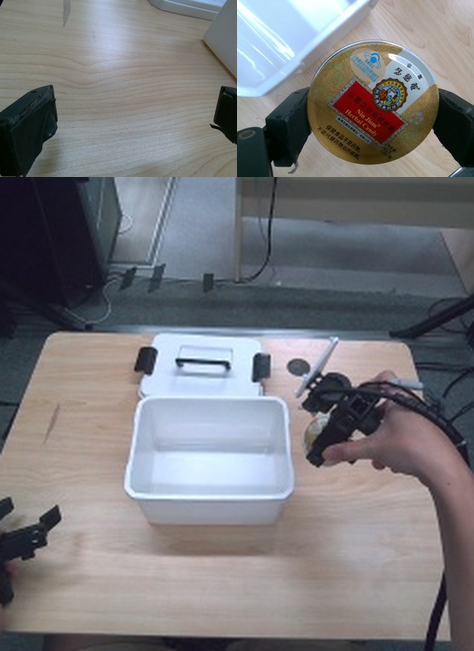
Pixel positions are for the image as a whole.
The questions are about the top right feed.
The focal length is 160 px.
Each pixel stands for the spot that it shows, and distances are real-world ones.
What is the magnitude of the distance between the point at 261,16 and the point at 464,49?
0.314 metres

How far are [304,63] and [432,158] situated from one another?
0.263 m

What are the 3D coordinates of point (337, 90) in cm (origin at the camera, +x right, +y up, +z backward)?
(-0.8, -0.1, -7.0)

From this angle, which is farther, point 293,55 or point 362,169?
point 362,169

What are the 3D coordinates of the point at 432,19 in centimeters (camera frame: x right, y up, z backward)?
(12.0, 10.8, -24.8)

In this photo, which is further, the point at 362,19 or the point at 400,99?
the point at 362,19

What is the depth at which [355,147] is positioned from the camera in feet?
0.255

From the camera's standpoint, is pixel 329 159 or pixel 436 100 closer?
pixel 436 100

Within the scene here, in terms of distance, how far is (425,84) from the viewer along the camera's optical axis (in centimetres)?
7.0

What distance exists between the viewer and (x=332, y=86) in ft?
0.226

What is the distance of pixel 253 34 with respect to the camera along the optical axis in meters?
0.229

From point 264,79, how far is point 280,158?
0.203 m

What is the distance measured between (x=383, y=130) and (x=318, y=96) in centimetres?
3.4

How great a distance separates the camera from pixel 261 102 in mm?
243

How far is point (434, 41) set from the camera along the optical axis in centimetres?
25.3

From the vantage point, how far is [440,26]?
0.822ft

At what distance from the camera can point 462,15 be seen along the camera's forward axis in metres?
0.251
